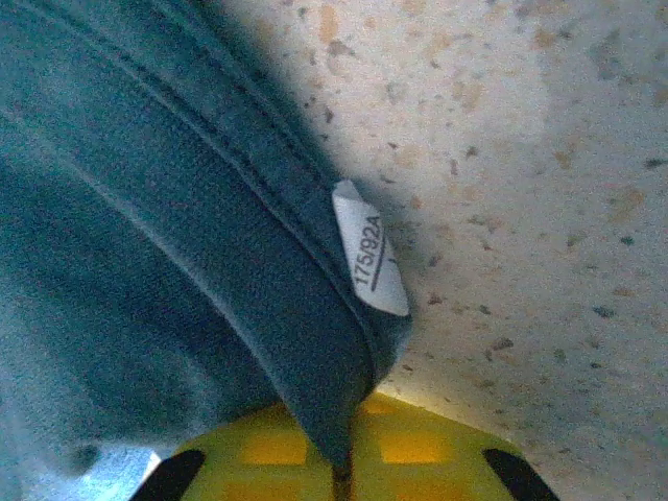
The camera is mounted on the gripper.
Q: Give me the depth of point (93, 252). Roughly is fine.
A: 76 mm.
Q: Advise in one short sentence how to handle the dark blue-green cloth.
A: Pinch a fold of the cloth gently and lift it slowly so it doesn't slip or snag.
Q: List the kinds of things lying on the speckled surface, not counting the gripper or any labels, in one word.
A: Fabric
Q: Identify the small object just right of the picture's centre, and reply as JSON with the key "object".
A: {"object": "white size tag"}
